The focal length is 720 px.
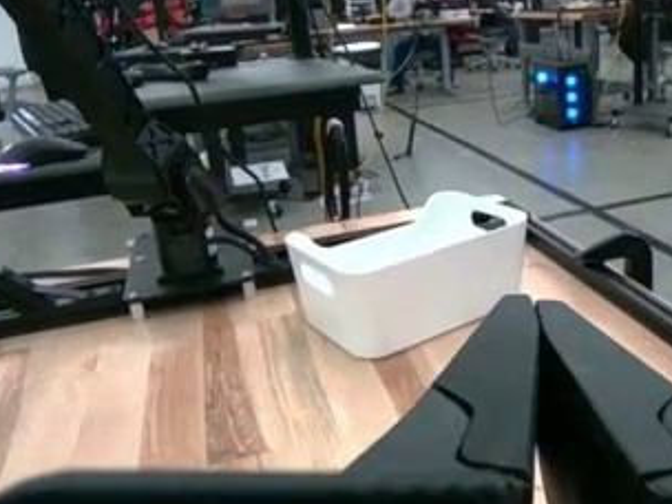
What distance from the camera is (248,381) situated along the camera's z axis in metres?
0.603

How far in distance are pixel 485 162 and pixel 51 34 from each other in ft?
12.950

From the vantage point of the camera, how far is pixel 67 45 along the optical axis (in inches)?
24.17

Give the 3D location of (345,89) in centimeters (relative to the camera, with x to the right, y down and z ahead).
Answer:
(2.1, -28.4, 125.2)

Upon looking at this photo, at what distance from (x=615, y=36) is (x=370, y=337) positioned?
4785 mm

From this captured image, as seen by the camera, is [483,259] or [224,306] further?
[224,306]

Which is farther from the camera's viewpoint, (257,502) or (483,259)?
(483,259)

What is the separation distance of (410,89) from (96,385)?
19.539 feet

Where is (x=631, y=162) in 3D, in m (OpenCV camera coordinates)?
(1.755, -0.530, 4.011)

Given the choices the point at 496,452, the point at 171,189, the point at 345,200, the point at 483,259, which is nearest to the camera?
the point at 496,452

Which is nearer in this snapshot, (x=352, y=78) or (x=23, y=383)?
(x=23, y=383)

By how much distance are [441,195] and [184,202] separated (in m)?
0.253

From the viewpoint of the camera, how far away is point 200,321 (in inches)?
28.43

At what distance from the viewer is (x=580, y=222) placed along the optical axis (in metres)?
3.194

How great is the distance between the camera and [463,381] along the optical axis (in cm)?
7.5

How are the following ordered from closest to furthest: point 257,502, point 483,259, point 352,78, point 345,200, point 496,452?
point 257,502
point 496,452
point 483,259
point 352,78
point 345,200

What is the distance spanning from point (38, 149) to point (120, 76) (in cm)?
59.6

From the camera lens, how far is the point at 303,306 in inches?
26.83

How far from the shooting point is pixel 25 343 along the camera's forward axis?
0.729 meters

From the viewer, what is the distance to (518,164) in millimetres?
4237

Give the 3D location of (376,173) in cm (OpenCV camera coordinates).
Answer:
(26.5, -48.5, 442.0)

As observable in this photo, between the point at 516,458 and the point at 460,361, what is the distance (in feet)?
0.072

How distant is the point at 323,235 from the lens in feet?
2.924
